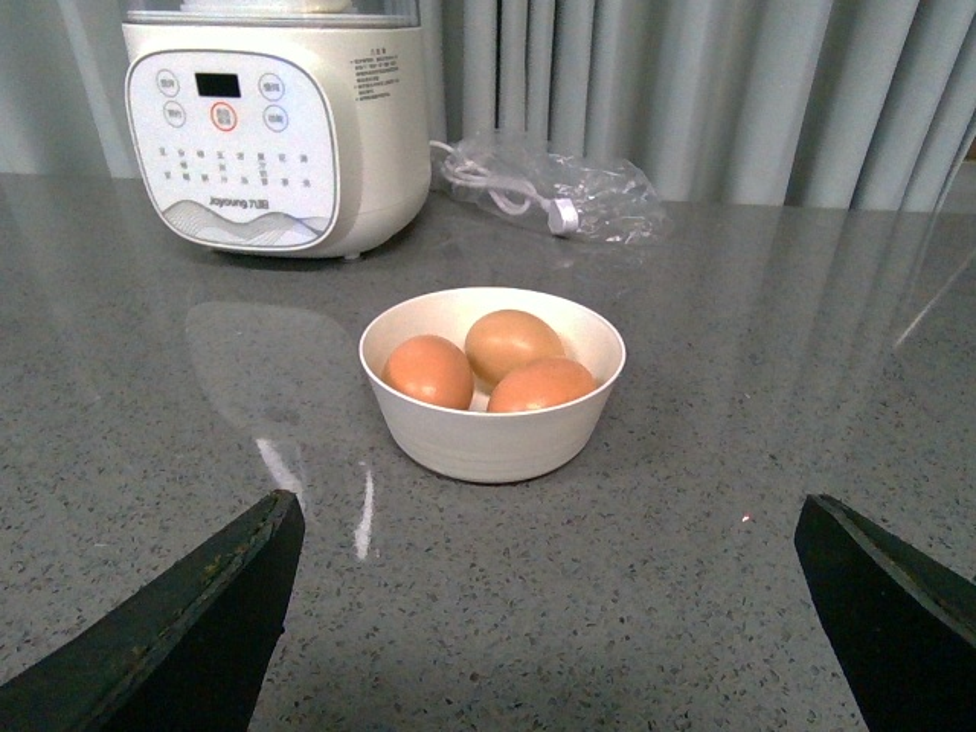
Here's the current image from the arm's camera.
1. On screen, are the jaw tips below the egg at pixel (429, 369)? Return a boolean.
True.
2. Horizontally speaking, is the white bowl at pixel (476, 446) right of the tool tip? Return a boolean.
false
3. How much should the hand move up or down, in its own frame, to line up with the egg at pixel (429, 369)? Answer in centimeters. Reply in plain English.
Move 6.3 cm down.
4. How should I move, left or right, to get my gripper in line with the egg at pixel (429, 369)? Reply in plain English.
Going by the photo, left.
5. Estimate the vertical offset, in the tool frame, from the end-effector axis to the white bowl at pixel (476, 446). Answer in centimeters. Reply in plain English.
Go 7.4 cm down.
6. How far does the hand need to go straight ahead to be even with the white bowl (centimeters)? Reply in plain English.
Around 11.7 cm forward.
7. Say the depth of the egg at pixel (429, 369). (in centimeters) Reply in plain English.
26.7 cm, roughly.
